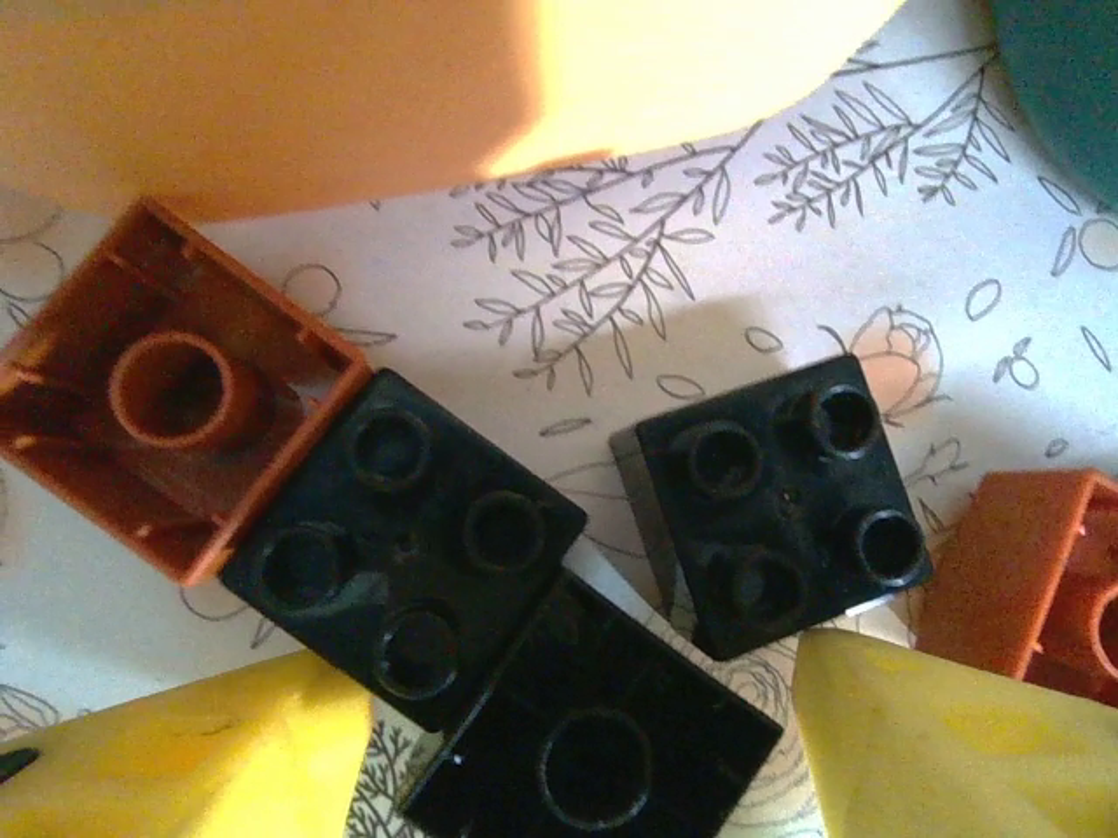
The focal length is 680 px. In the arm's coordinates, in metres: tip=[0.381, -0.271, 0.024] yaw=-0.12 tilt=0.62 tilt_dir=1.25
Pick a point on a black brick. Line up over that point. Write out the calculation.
Black brick: at (603, 779)
Going straight down, the gripper lands at: (578, 668)
Gap right in the image ~ 0.001 m
Gap up in the image ~ -0.009 m
Image right, in the arm's axes = (cos(yaw), sin(yaw)) = (cos(-0.12), sin(-0.12)) = (0.993, -0.120)
Image up, in the arm's axes = (-sin(yaw), cos(yaw)) = (0.120, 0.993)
Move = gap right * image right + gap up * image up = 0.001 * (0.993, -0.120) + (-0.009) * (0.120, 0.993) = (0.000, -0.009) m
Goal = tip + move = (0.381, -0.271) + (0.000, -0.009) = (0.381, -0.280) m
Distance to move = sqrt(0.000**2 + (-0.009)**2) = 0.009 m
Lined up to begin with (within 0.02 m)? 0.009 < 0.02, so yes
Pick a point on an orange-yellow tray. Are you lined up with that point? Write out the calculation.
Orange-yellow tray: at (262, 88)
Going straight down, the gripper lands at: (578, 668)
Gap right in the image ~ -0.033 m
Gap up in the image ~ 0.060 m
Image right, in the arm's axes = (cos(yaw), sin(yaw)) = (cos(-0.12), sin(-0.12)) = (0.993, -0.120)
Image up, in the arm's axes = (-sin(yaw), cos(yaw)) = (0.120, 0.993)
Move = gap right * image right + gap up * image up = -0.033 * (0.993, -0.120) + 0.060 * (0.120, 0.993) = (-0.026, 0.064) m
Goal = tip + move = (0.381, -0.271) + (-0.026, 0.064) = (0.355, -0.207) m
Distance to move = sqrt((-0.026)**2 + 0.064**2) = 0.069 m
Lined up (within 0.02 m)? 0.069 >= 0.02, so no
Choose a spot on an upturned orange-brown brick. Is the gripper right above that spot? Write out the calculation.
Upturned orange-brown brick: at (166, 402)
Going straight down, the gripper lands at: (578, 668)
Gap right in the image ~ -0.054 m
Gap up in the image ~ 0.036 m
Image right, in the arm's axes = (cos(yaw), sin(yaw)) = (cos(-0.12), sin(-0.12)) = (0.993, -0.120)
Image up, in the arm's axes = (-sin(yaw), cos(yaw)) = (0.120, 0.993)
Move = gap right * image right + gap up * image up = -0.054 * (0.993, -0.120) + 0.036 * (0.120, 0.993) = (-0.049, 0.042) m
Goal = tip + move = (0.381, -0.271) + (-0.049, 0.042) = (0.332, -0.229) m
Distance to move = sqrt((-0.049)**2 + 0.042**2) = 0.065 m
Lined up (within 0.02 m)? 0.065 >= 0.02, so no
